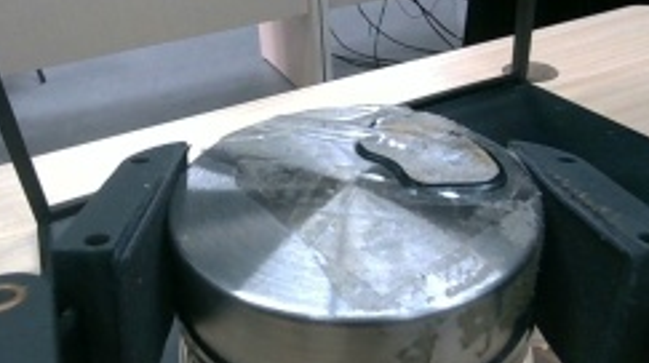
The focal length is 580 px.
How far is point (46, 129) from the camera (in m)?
2.01
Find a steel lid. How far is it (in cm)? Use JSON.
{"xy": [353, 217], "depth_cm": 7.0}
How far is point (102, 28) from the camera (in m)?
1.56
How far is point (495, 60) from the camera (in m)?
0.56
